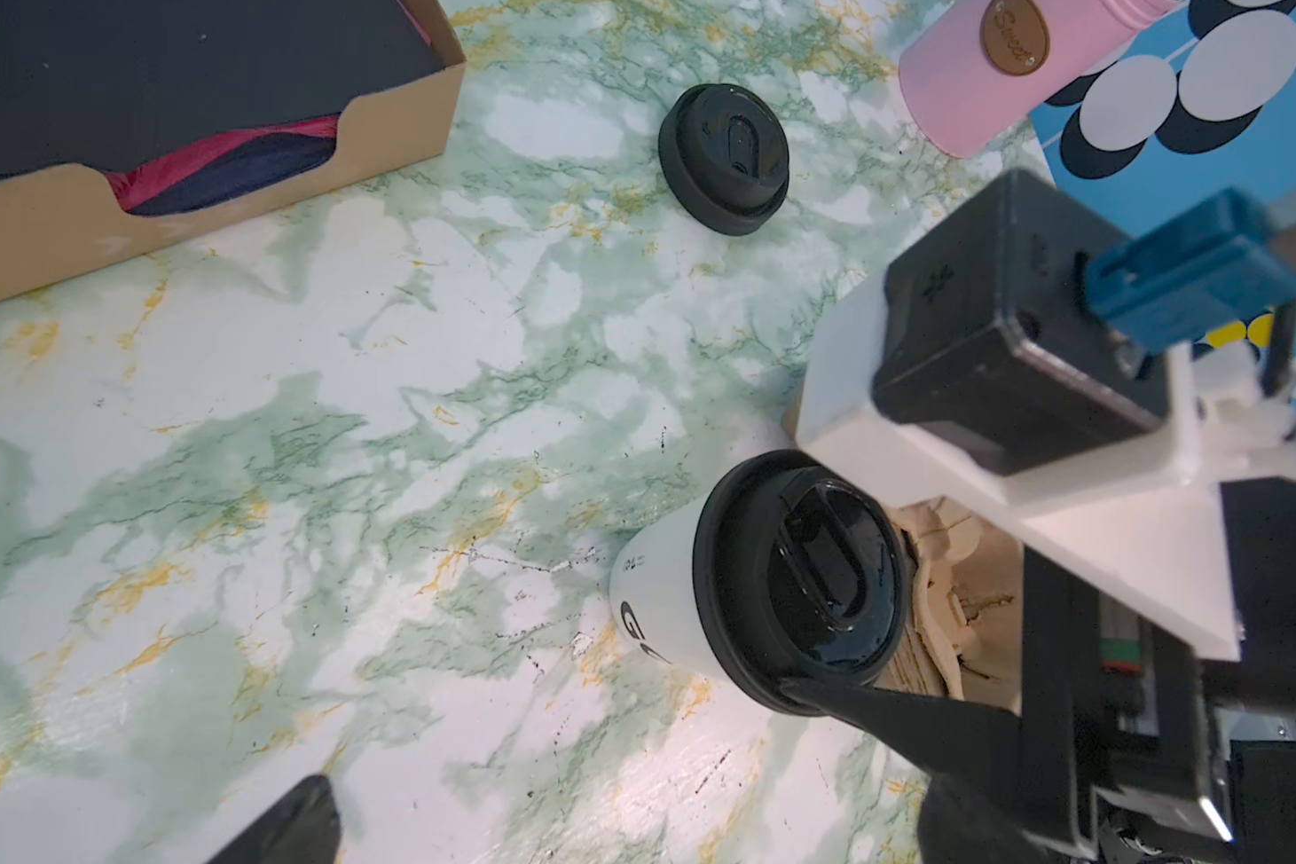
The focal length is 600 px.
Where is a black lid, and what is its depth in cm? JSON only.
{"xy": [721, 134], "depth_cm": 36.3}
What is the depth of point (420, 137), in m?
0.28
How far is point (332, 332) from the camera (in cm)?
26.7
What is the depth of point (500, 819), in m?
0.26
